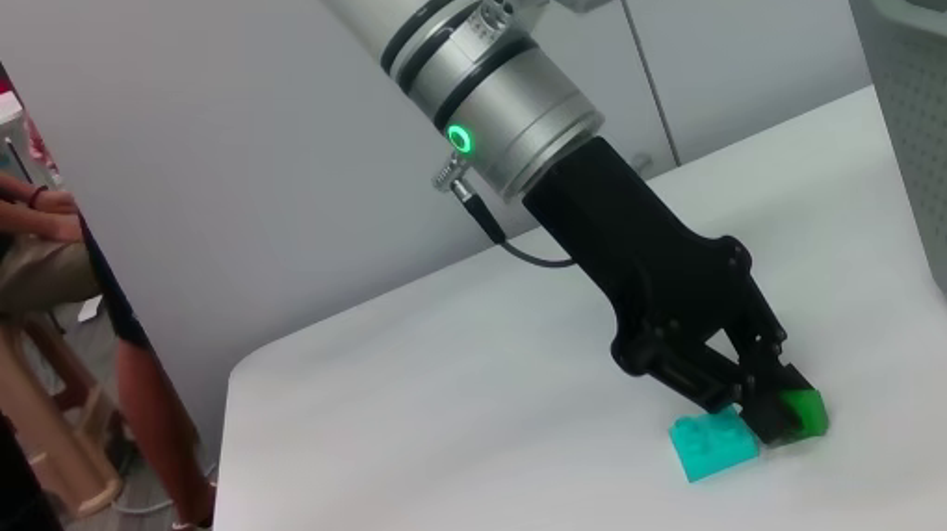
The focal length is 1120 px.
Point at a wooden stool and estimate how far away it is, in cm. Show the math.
Pixel: (67, 457)
Edge pixels: (9, 321), (109, 503)
Size in pixels = √((109 - 9)² + (503 - 321)²) = 208 px
Actual size ≈ 47.2 cm
Depth = focal length × actual size / size in pixels = 1120 × 47.2 / 208 = 254.2 cm
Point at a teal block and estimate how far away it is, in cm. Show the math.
Pixel: (715, 440)
Edge pixels: (679, 453), (746, 426)
Size in pixels = √((746 - 679)² + (453 - 426)²) = 72 px
Actual size ≈ 3.1 cm
Depth = focal length × actual size / size in pixels = 1120 × 3.1 / 72 = 48.2 cm
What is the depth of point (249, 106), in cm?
79.5
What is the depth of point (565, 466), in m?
0.520
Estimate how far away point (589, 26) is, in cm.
84.1
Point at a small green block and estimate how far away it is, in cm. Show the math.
Pixel: (806, 403)
Edge pixels: (799, 391), (814, 435)
Size in pixels = √((814 - 799)² + (435 - 391)²) = 46 px
Actual size ≈ 1.9 cm
Depth = focal length × actual size / size in pixels = 1120 × 1.9 / 46 = 46.3 cm
